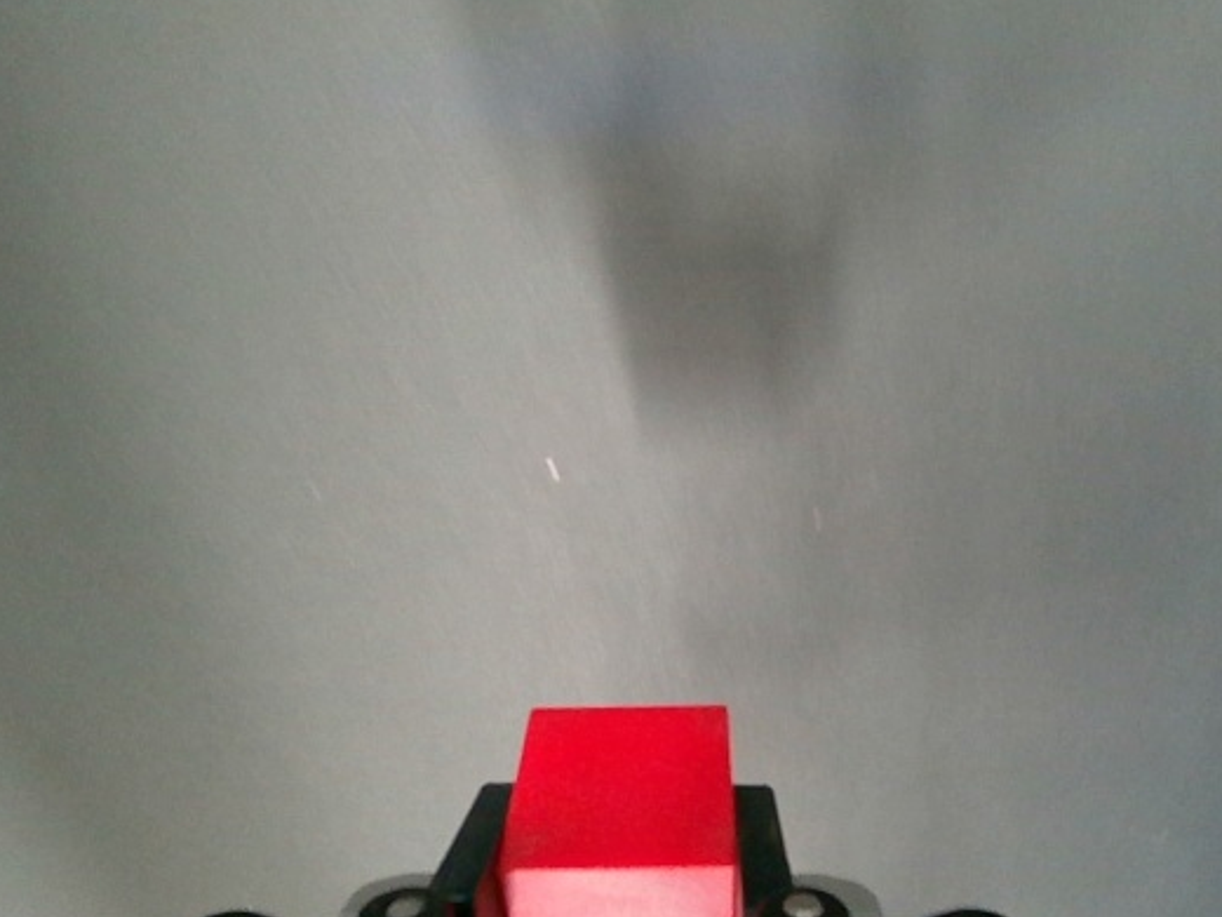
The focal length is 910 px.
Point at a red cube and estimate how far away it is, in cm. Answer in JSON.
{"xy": [621, 838], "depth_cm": 13.4}
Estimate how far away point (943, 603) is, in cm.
24.6
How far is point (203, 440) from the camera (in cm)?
22.4
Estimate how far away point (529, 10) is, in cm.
17.4
